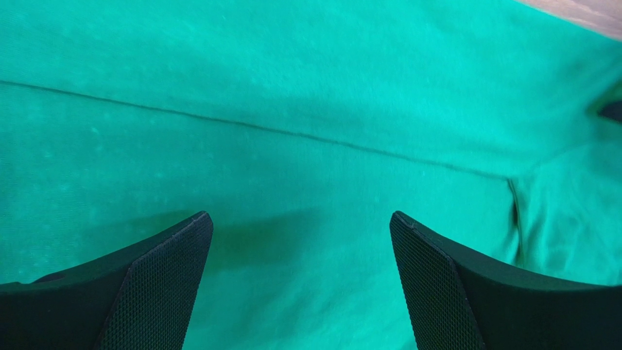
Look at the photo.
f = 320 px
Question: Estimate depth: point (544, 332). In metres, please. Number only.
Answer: 0.053

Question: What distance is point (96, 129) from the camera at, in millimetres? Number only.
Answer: 141

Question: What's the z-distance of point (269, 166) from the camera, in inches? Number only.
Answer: 6.8

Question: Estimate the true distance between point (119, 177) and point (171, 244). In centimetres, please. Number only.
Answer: 6.3

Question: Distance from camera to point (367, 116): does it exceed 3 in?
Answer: yes

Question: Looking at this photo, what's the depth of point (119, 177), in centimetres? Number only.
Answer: 14.7

